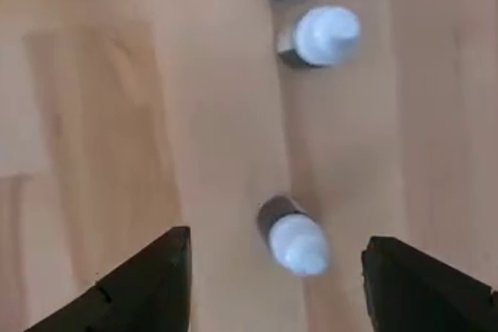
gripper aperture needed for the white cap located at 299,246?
0.018 meters.
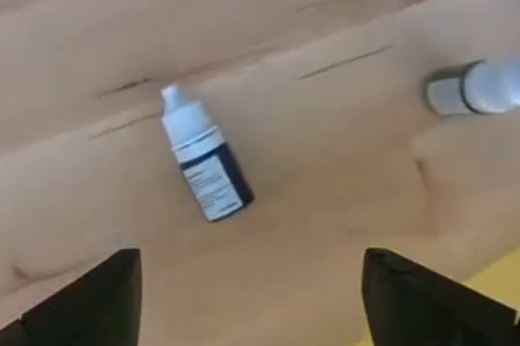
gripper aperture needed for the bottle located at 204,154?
0.018 meters.
